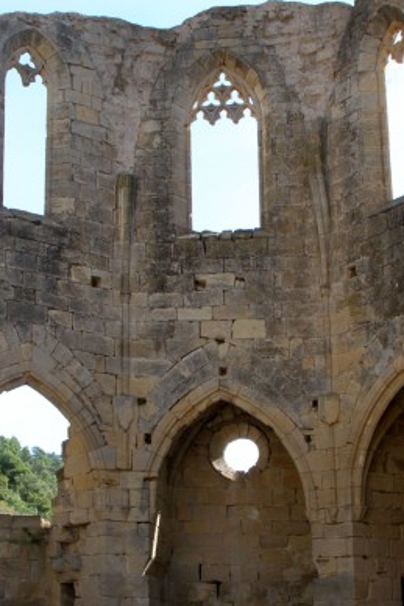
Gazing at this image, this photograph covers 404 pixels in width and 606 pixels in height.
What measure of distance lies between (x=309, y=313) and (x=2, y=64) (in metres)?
4.92

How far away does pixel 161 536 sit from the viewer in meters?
15.3

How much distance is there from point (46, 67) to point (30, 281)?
303 centimetres

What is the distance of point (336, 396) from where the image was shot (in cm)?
1489

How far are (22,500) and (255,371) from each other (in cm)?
2153

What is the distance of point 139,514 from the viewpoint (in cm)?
1495

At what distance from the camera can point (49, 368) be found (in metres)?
14.8

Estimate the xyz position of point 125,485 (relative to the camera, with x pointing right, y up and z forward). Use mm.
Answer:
(-940, -2245, 15062)

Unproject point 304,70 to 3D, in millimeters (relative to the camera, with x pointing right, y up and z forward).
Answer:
(1349, 3031, 16175)

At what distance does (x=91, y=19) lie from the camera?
16.4 meters

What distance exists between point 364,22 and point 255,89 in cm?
171

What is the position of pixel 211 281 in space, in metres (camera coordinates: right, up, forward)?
(0.12, 0.27, 15.61)

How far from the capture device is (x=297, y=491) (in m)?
15.9

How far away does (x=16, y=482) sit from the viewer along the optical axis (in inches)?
1531

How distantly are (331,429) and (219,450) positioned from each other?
1795 millimetres

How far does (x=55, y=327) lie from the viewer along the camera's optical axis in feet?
48.9

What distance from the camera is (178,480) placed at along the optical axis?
15.9 metres

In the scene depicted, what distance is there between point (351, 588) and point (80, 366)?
421 cm
